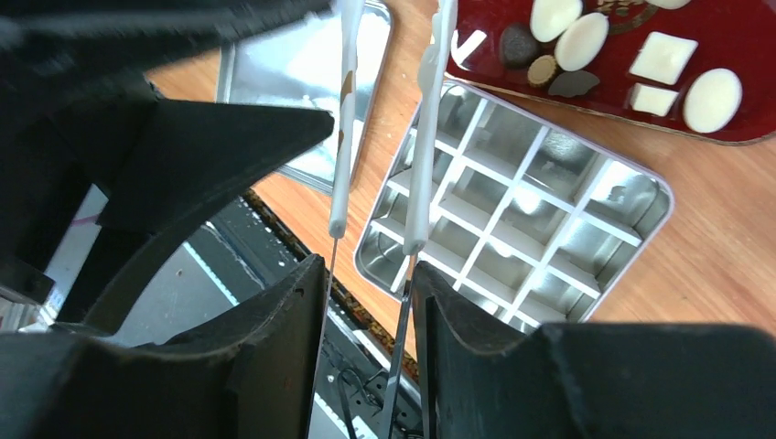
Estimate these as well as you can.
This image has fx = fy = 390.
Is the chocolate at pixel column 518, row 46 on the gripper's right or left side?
right
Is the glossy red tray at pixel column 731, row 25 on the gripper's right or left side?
right
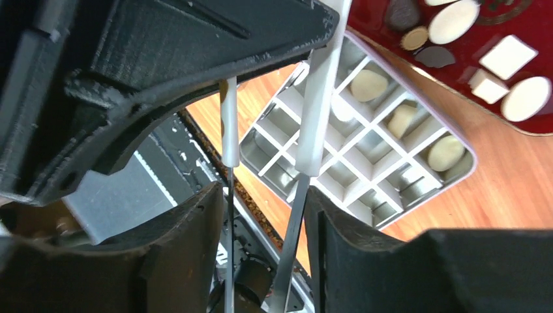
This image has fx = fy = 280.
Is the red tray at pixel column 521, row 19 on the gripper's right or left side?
right
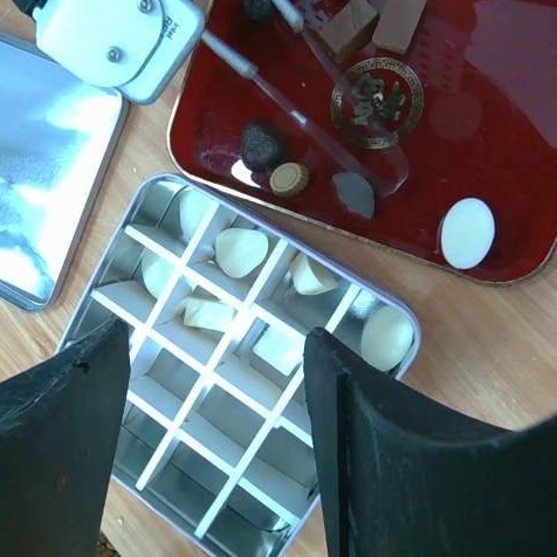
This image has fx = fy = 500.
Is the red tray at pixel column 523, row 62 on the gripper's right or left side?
right
